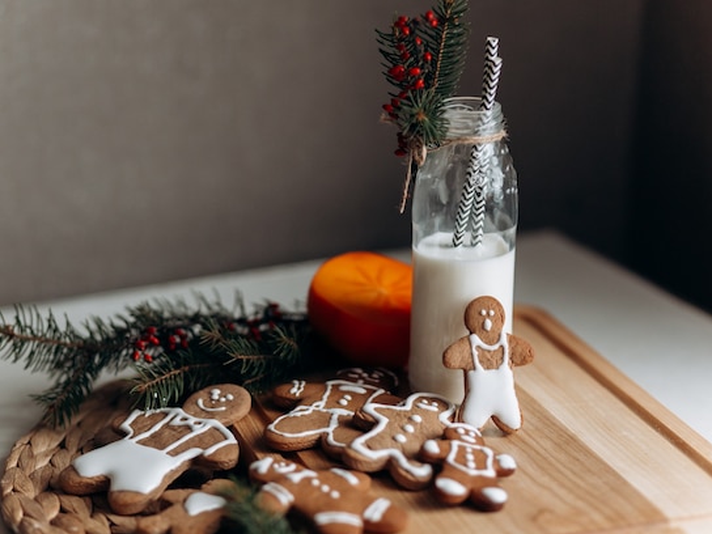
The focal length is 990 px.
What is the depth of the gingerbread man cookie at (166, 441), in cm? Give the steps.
Endpoints: (59, 488), (251, 396)
True size ~ 18.6 cm
Apparent size = sqrt((251 - 59)**2 + (488 - 396)**2) = 213 px
Depth = focal length * true size / apparent size = 990 * 18.6 / 213 = 86.5 cm
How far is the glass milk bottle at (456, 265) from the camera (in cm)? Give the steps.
Endpoints: (468, 96), (460, 404)
True size ~ 29.2 cm
Apparent size = sqrt((468 - 460)**2 + (404 - 96)**2) = 308 px
Depth = focal length * true size / apparent size = 990 * 29.2 / 308 = 93.9 cm
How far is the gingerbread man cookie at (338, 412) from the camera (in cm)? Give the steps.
Endpoints: (273, 400), (399, 400)
True size ~ 11.9 cm
Apparent size = 399 - 273 = 126 px
Depth = focal length * true size / apparent size = 990 * 11.9 / 126 = 93.5 cm
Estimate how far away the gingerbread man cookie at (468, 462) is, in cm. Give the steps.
Endpoints: (421, 458), (513, 459)
True size ~ 7.6 cm
Apparent size = sqrt((513 - 421)**2 + (459 - 458)**2) = 92 px
Depth = focal length * true size / apparent size = 990 * 7.6 / 92 = 81.8 cm
